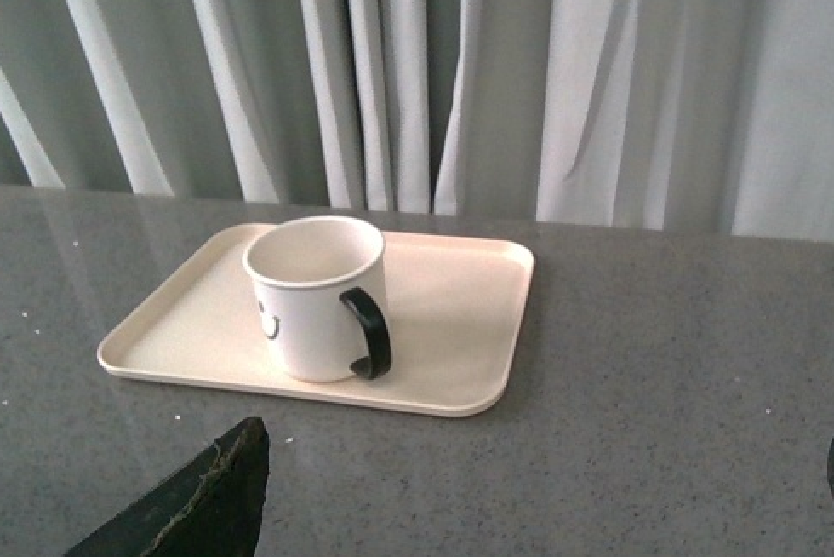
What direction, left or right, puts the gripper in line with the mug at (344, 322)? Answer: Left.
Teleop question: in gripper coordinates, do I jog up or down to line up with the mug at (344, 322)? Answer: Shift down.
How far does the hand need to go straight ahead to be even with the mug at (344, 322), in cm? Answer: Around 29.5 centimeters to go.
